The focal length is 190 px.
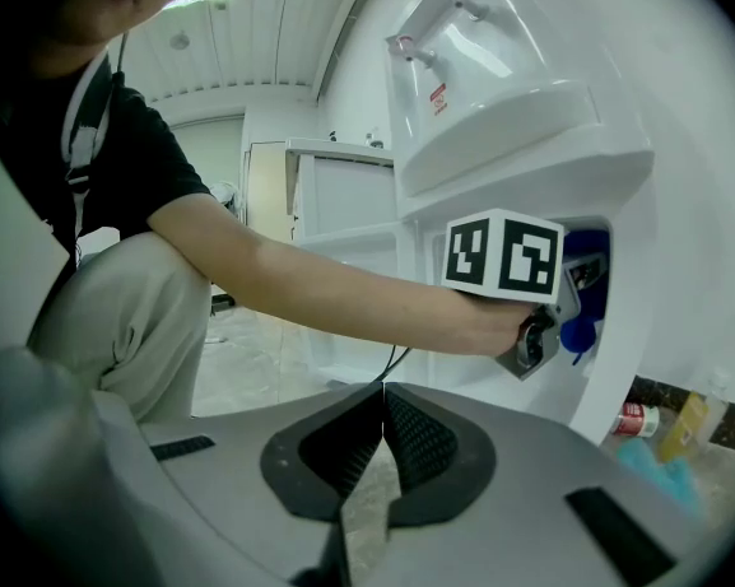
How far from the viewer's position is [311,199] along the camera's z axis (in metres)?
0.642

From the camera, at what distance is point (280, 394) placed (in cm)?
48.4

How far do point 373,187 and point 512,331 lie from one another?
772 millimetres

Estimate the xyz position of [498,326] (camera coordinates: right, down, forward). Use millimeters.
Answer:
(116, 30, 148)

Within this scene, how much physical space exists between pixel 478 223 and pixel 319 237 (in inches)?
13.26

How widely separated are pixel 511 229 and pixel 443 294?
0.077 metres

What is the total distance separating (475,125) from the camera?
10.5 centimetres

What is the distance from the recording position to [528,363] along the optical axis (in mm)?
151

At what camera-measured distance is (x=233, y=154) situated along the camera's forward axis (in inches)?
71.31

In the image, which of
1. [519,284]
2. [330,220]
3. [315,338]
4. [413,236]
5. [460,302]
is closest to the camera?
[519,284]

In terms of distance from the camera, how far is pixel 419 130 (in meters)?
0.231

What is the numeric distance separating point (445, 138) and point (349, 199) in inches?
24.95

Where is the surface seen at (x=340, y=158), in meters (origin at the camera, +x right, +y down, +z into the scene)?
(-0.111, -0.530, 0.664)

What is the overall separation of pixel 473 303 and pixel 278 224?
2093 millimetres

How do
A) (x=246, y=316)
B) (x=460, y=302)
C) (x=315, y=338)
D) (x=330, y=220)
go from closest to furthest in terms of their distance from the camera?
1. (x=460, y=302)
2. (x=315, y=338)
3. (x=330, y=220)
4. (x=246, y=316)

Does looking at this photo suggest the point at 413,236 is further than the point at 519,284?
Yes

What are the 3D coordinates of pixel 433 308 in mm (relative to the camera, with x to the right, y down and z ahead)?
(57, 13, 161)

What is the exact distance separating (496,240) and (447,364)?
11.14 inches

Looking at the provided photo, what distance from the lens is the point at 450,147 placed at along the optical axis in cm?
13.6

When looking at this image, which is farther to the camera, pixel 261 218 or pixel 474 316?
pixel 261 218

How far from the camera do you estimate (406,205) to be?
0.830 feet

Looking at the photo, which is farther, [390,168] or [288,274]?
[390,168]

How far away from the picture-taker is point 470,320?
0.505ft
